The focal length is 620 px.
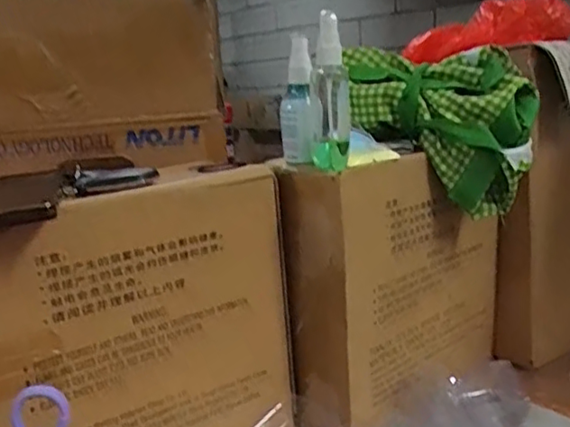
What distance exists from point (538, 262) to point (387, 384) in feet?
0.837

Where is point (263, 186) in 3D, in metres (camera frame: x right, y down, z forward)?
(-0.020, -0.026, 0.578)

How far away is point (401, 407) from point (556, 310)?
0.264 m

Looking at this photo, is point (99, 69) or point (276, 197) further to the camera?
point (99, 69)

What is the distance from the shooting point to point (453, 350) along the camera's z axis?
71.9 cm

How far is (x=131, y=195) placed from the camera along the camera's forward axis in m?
0.513

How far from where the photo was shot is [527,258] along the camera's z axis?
2.413 ft

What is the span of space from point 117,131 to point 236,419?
15.63 inches

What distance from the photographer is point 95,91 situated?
76.3 cm

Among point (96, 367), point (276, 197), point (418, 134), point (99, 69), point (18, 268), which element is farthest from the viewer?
point (99, 69)

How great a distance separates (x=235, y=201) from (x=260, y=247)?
0.050 m

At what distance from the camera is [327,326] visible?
1.976ft

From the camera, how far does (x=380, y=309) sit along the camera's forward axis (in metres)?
0.610

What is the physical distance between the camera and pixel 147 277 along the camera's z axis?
1.702ft

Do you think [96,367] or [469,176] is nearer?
[96,367]

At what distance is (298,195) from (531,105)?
0.813 feet

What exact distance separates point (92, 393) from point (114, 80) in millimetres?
413

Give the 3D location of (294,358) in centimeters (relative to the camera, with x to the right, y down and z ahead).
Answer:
(1.0, 14.6, 62.5)

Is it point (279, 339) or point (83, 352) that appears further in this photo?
point (279, 339)

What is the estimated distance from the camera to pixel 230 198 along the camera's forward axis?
22.09 inches

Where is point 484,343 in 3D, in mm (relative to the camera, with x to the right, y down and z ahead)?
(245, 160, 764)

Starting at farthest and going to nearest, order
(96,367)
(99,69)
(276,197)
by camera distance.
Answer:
(99,69) > (276,197) > (96,367)

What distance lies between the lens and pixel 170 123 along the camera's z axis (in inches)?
29.53
